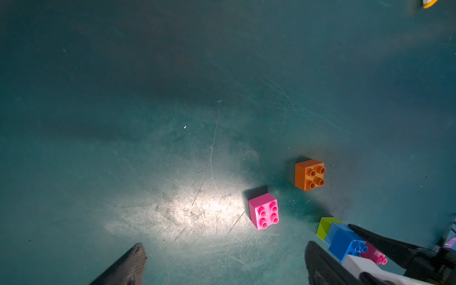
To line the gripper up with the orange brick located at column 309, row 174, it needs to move 10.8 cm to the right.
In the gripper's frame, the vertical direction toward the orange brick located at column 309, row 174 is down.
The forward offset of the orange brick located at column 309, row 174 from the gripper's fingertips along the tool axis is 10.7 cm.
